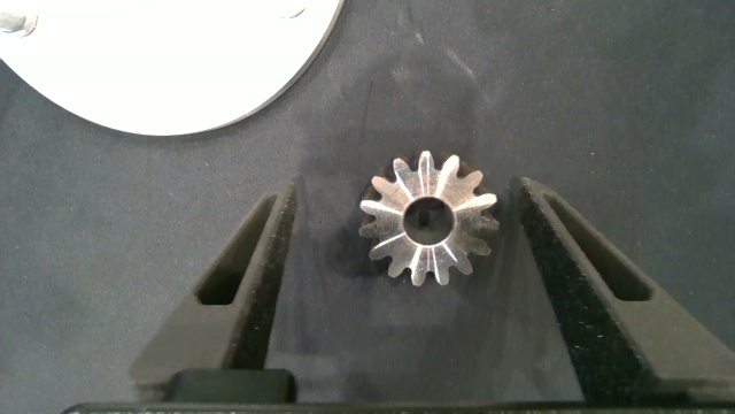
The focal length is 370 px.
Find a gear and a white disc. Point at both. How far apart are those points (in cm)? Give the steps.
Gear: pixel (427, 225), depth ~ 12.9 cm
White disc: pixel (159, 67), depth ~ 12.7 cm
Gap in the image plane ~ 10.7 cm
Depth gap = 12.9 - 12.7 = 0.2 cm
Total distance = sqrt(gap in the image plane**2 + depth gap**2) = sqrt(10.7**2 + 0.2**2) = 10.7 cm
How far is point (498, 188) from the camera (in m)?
0.133
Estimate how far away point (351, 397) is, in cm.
15.8
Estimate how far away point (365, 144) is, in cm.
13.4
